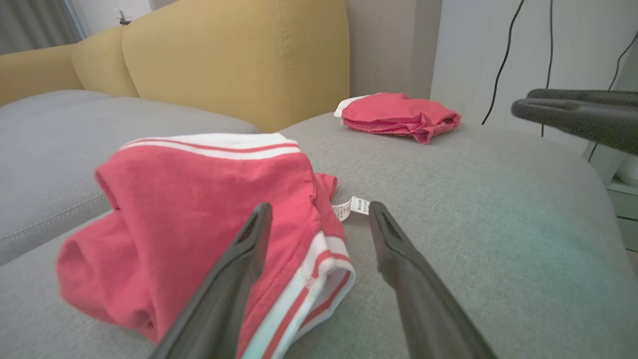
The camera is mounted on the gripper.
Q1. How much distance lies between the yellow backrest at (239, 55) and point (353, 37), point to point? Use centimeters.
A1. About 35.1 centimeters, straight-line.

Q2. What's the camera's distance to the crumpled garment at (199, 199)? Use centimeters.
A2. 11.2 centimeters.

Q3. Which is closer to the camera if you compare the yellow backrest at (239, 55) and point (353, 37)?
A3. The yellow backrest at (239, 55) is nearer the lens.

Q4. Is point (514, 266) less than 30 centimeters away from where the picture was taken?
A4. Yes

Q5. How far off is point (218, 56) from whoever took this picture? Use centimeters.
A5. Somewhere near 68.5 centimeters.

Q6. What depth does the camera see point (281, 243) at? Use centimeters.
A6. 11.3 centimeters.

